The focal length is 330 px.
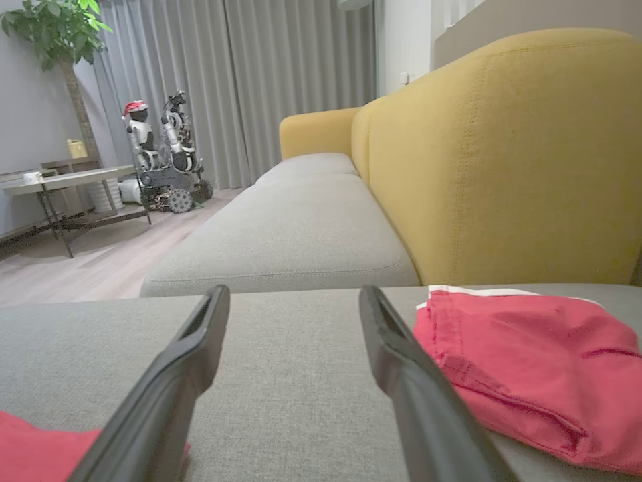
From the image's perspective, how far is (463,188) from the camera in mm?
521

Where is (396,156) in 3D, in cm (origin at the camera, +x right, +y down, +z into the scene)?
(19.3, -21.4, 89.0)

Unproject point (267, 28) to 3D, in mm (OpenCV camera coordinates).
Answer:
(-529, -2061, 3311)

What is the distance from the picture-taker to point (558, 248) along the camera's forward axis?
51.9cm

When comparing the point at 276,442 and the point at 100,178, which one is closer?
the point at 276,442

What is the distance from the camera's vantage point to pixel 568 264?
526 millimetres

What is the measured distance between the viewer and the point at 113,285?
4.691 ft

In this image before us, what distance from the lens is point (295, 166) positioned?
2.12 metres

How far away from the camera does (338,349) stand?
306 millimetres

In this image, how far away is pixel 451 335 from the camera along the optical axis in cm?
25.9

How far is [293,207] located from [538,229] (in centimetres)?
59.7

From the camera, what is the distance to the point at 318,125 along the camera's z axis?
2727 millimetres

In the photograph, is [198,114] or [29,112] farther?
[198,114]

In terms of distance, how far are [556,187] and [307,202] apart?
63.8 centimetres

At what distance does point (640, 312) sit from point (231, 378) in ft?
1.44

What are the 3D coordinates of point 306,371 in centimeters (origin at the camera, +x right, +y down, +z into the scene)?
(-1.2, 11.2, 27.6)

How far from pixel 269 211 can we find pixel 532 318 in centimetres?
74.5

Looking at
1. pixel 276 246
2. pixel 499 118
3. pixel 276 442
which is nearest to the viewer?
pixel 276 442

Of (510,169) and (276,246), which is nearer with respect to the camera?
(510,169)

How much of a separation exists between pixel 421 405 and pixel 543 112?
523 mm

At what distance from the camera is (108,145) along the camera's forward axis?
3.49 meters

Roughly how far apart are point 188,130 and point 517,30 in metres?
2.60

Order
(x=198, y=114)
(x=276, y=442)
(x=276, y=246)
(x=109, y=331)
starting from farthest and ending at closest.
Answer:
(x=198, y=114)
(x=276, y=246)
(x=109, y=331)
(x=276, y=442)
